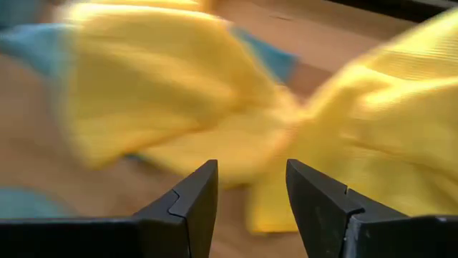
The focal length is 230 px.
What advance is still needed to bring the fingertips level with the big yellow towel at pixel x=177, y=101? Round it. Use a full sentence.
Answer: The fingertips would come level with the big yellow towel at pixel x=177, y=101 after a forward move of 7 cm.
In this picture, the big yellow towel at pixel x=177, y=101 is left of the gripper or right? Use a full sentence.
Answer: Compared with the jaws, the big yellow towel at pixel x=177, y=101 is off to the left.
